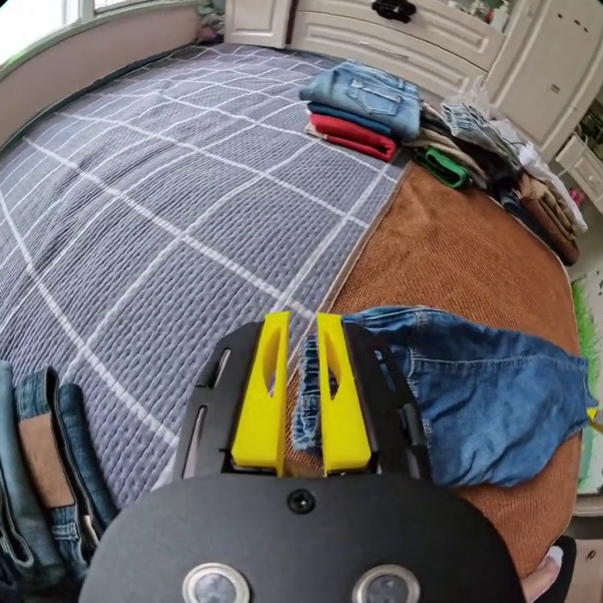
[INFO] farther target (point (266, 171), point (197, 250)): point (266, 171)
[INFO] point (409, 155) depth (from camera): 68.1 cm
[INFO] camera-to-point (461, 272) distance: 48.0 cm
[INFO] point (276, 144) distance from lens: 60.0 cm
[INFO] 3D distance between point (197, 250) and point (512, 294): 73.5 cm
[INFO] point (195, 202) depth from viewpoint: 43.6 cm
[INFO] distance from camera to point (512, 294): 48.5 cm
